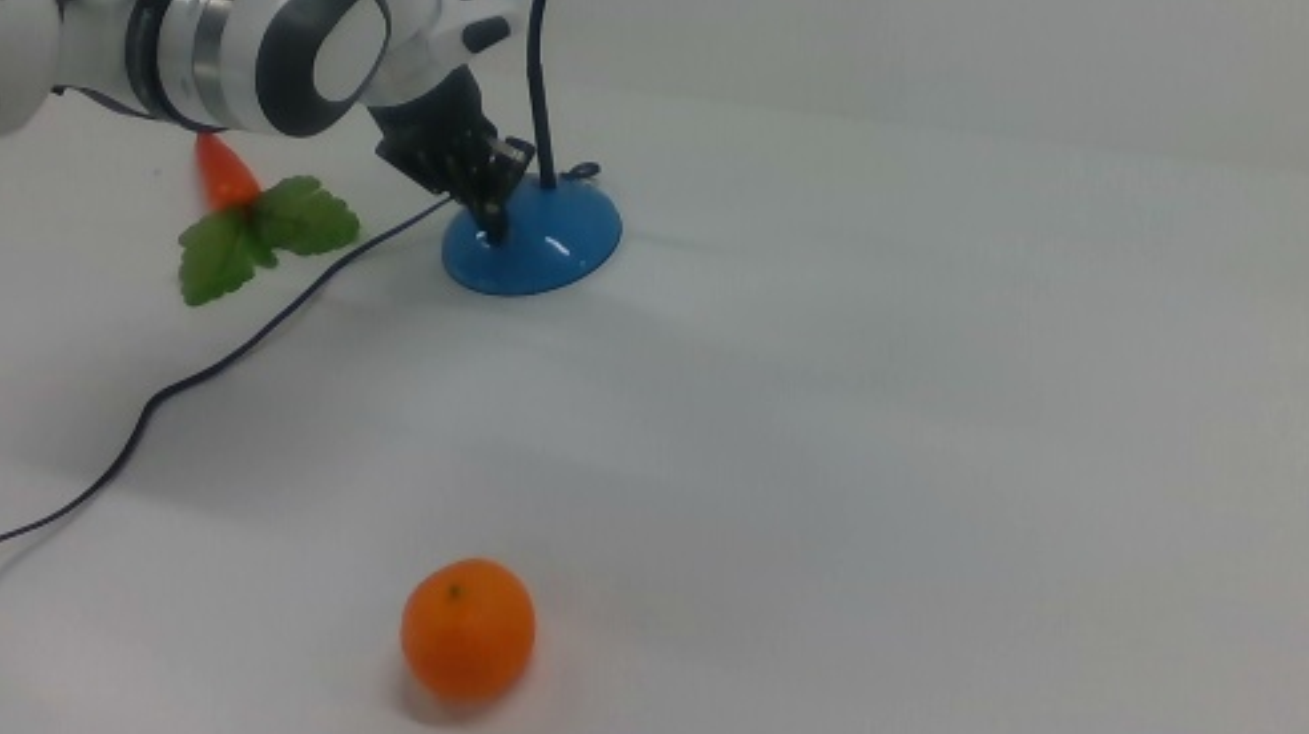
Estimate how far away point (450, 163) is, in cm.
113.3
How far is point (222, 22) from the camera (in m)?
0.928
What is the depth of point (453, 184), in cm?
117.0
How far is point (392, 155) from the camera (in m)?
1.174
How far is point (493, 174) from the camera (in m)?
1.178
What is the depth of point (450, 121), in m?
1.091
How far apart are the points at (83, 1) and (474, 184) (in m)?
0.319
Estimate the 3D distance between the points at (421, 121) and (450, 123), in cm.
2.1
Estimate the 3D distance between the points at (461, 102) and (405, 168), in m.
0.112
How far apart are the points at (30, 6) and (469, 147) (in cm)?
41.4
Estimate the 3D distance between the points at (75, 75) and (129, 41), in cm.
3.8
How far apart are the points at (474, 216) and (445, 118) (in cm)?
13.5
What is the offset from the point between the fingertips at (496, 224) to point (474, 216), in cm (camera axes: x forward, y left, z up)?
-1.9, 1.4, 0.7
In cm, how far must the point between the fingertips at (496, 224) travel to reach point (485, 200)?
5.0
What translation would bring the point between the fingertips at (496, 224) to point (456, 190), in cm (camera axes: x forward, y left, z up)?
-4.3, 2.5, 2.7
